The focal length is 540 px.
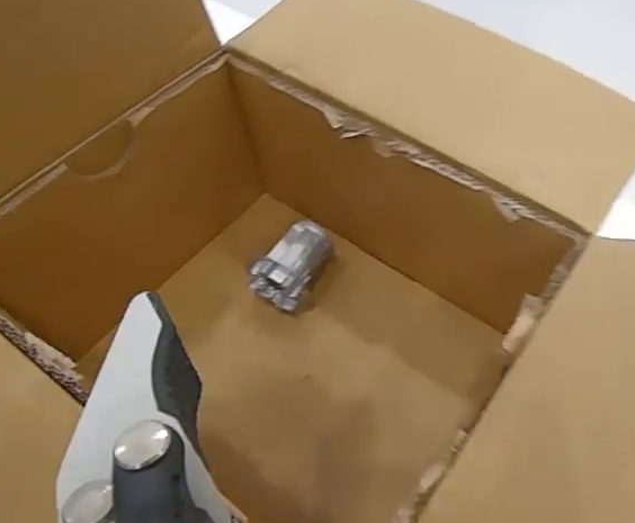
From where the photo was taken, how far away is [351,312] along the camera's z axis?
1.510ft

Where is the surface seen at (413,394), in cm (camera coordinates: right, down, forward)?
(7.1, 10.5, 41.6)

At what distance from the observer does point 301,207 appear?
511mm

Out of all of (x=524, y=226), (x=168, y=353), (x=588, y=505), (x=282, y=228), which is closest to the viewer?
(x=168, y=353)

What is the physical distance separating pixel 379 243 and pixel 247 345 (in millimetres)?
130

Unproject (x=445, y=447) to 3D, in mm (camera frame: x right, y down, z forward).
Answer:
(89, 138, 391)

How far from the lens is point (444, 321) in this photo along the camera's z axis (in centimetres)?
44.3

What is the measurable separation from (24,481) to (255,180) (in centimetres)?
30.5

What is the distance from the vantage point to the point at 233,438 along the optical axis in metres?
0.42

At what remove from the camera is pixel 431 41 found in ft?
1.31

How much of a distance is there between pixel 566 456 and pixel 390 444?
0.19 metres

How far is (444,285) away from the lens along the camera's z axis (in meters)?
0.44

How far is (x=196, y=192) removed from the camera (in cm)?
46.2

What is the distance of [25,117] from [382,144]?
203 mm

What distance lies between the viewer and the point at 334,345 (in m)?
0.45

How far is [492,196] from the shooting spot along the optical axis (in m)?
0.32

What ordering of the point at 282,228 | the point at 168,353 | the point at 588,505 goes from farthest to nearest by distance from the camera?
the point at 282,228, the point at 588,505, the point at 168,353

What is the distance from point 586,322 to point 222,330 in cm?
29.5

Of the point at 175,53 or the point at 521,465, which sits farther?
the point at 175,53

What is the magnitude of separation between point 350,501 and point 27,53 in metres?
0.33

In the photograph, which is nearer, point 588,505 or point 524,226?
point 588,505

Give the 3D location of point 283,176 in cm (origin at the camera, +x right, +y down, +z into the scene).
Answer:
(-3.0, -6.9, 49.3)
